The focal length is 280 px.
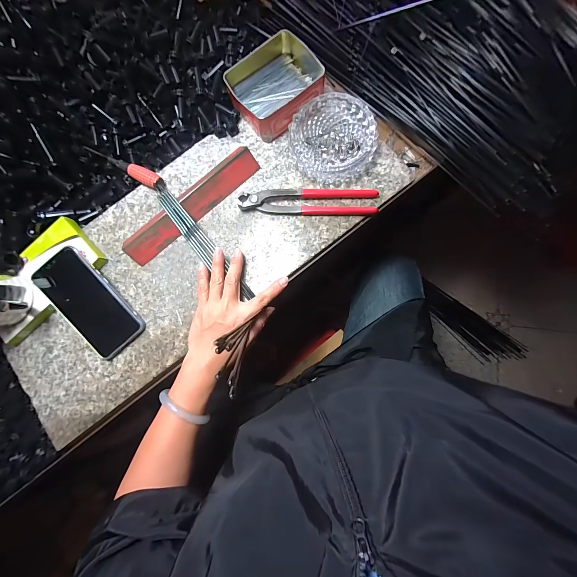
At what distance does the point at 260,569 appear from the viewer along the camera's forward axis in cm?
19.3

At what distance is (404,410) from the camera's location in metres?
0.27

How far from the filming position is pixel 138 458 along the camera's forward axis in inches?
12.79

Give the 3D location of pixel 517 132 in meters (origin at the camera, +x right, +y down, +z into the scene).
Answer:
(0.300, -0.204, 0.361)

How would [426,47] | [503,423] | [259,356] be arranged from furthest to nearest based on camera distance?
[259,356]
[426,47]
[503,423]

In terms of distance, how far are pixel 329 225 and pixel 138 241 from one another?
0.902 ft

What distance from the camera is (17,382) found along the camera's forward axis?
0.41m

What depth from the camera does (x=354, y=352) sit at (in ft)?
1.65

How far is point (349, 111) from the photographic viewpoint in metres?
0.41

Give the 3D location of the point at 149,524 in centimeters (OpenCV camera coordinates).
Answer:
(-14.2, 24.2, 28.2)

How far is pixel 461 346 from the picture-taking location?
1098 mm

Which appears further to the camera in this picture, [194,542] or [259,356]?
[259,356]

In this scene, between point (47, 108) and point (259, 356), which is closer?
point (47, 108)

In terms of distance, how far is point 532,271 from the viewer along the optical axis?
95.4 centimetres

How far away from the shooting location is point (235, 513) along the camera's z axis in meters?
0.25

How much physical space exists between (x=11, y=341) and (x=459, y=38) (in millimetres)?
769

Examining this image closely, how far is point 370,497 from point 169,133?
0.52m

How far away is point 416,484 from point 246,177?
1.346 ft

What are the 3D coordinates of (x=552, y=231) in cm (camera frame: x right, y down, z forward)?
(83.5, -18.2, 87.1)

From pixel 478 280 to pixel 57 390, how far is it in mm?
1313

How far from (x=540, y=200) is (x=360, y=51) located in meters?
0.83

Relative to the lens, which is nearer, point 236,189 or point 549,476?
point 549,476

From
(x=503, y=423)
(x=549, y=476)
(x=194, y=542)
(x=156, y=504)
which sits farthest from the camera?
(x=156, y=504)
